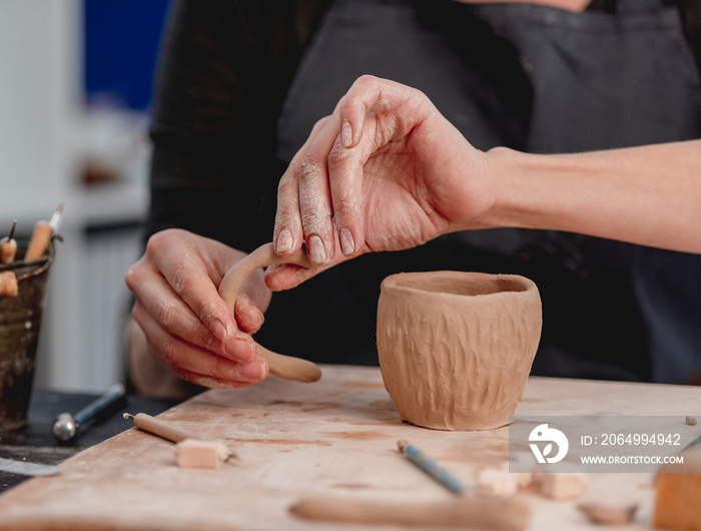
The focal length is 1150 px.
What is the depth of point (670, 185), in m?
0.77
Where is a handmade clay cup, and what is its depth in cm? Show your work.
Position in the image: (458, 346)
Endpoints: (388, 390), (538, 296)
Apparent size = sqrt((538 - 388)**2 + (390 - 296)**2) = 177 px
Real size ~ 10.1 cm
Distance = focal length * real size / apparent size = 1150 * 10.1 / 177 = 65.6 cm
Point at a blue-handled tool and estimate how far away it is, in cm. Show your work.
Position in the image: (85, 415)
Endpoints: (54, 436), (124, 389)
Apparent size = sqrt((124 - 54)**2 + (436 - 389)**2) = 84 px
Real size ~ 5.4 cm
Distance = focal length * real size / apparent size = 1150 * 5.4 / 84 = 73.9 cm
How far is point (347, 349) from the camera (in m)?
0.90
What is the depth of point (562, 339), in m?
0.88
